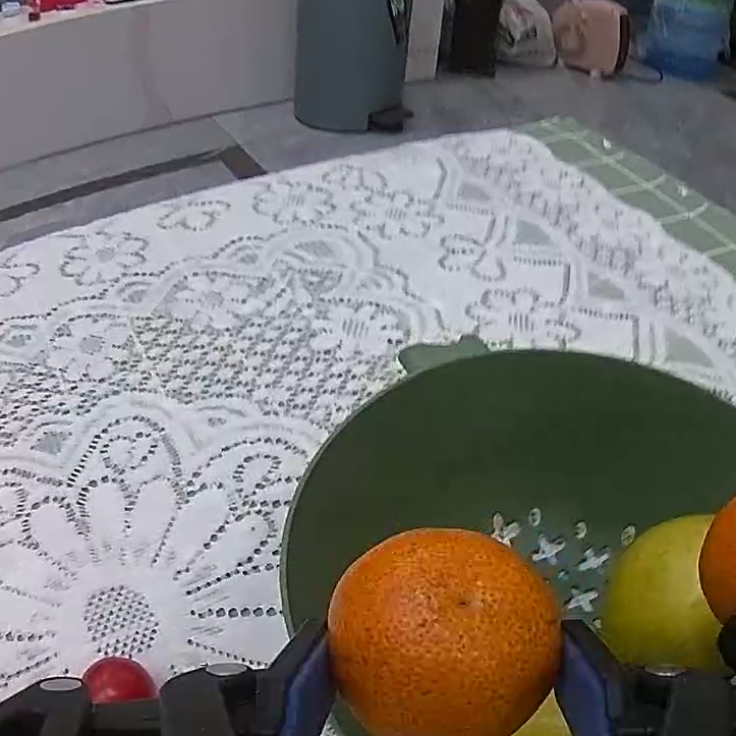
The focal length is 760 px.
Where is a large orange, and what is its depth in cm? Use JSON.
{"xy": [446, 630], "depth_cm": 12.7}
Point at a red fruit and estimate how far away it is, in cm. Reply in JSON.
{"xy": [112, 680], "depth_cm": 23.6}
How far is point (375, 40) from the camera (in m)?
1.421
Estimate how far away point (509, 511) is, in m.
0.325
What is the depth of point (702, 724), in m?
0.087
